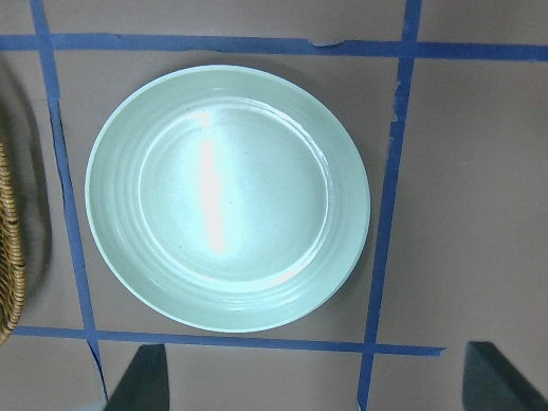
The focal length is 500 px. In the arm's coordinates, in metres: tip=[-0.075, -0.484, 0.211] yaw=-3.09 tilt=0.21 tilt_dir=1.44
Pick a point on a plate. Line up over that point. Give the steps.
Plate: at (226, 193)
Going straight down, the gripper lands at: (311, 172)
Offset right in the picture: about -0.062 m
Offset up in the picture: about -0.015 m
Picture right, in the arm's axes = (cos(yaw), sin(yaw)) = (cos(-3.09), sin(-3.09)) = (-0.999, -0.052)
Picture up, in the arm's axes = (-sin(yaw), cos(yaw)) = (0.052, -0.999)
Move = offset right * picture right + offset up * picture up = -0.062 * (-0.999, -0.052) + (-0.015) * (0.052, -0.999) = (0.061, 0.018) m
Target = tip + move = (-0.075, -0.484) + (0.061, 0.018) = (-0.014, -0.466) m
Length of the move = sqrt(0.061^2 + 0.018^2) = 0.064 m
Lined up already (within 0.02 m)? 0.064 >= 0.02, so no
